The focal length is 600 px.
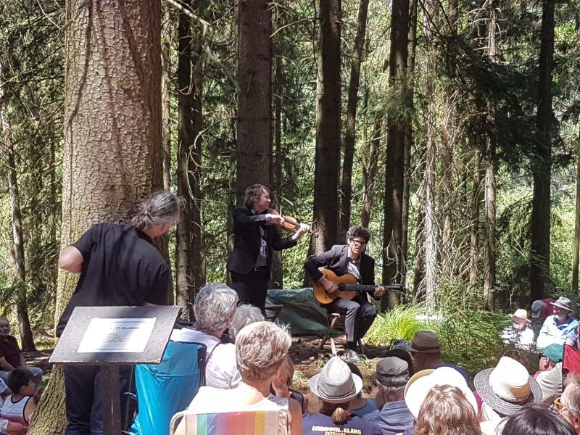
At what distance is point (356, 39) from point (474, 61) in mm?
3765

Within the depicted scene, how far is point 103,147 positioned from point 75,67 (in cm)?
58

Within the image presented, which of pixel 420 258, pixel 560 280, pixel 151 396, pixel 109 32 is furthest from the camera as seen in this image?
pixel 560 280

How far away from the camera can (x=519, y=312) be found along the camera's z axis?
312 inches

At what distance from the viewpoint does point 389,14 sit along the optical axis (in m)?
16.6

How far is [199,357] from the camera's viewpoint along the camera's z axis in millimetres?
3244

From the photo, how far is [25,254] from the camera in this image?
45.8ft

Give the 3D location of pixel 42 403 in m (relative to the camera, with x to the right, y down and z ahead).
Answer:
(-1.67, 1.26, 4.07)

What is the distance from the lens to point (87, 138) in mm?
4066

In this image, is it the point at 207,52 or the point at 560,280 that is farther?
the point at 560,280

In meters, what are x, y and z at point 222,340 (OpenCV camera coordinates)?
(-0.38, 0.70, 3.45)

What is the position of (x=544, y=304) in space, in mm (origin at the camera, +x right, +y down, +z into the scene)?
(3396, 1154, 8023)

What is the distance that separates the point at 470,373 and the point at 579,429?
170 inches

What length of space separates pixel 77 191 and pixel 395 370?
2402mm

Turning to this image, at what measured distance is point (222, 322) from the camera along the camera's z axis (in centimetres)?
342

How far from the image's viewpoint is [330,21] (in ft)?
31.0

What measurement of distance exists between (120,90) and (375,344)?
220 inches

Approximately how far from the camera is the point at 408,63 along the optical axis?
35.9 feet

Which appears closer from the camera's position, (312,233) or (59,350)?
(59,350)

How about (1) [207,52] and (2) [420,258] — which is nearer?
(1) [207,52]

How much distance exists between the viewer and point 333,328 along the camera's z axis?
26.1ft

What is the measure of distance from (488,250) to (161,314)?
12097 mm

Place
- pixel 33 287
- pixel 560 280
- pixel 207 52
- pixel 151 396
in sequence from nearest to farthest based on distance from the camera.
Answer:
pixel 151 396 < pixel 207 52 < pixel 33 287 < pixel 560 280
